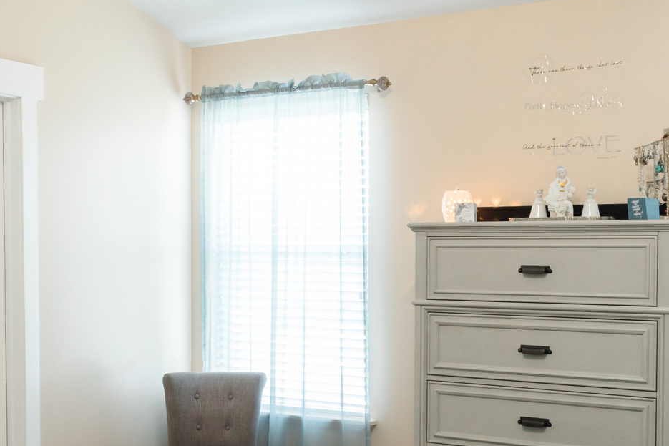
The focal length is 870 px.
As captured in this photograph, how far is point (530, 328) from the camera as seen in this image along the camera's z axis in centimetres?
318

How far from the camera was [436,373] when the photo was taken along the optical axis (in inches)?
131

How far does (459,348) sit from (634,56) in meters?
1.34

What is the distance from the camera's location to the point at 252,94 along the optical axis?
165 inches

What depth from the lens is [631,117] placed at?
11.5 ft

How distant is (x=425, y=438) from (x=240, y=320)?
48.0 inches

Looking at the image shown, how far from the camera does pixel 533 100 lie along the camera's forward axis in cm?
370

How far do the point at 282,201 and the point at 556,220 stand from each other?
139 cm

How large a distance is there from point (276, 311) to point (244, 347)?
0.91 ft

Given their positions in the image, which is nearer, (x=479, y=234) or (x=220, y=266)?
(x=479, y=234)

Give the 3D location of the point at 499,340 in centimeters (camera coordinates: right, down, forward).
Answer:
(61, 44, 323)

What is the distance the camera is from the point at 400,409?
3925 mm

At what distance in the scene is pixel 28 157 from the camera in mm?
3365

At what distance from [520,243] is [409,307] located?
0.85 m

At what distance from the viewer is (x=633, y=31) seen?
3525 mm

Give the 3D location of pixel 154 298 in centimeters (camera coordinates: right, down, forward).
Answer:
(-86, 36, 405)

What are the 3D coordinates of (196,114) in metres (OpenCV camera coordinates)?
(-0.70, -0.55, 4.38)

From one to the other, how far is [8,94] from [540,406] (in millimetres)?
2323

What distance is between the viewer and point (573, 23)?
3632 millimetres
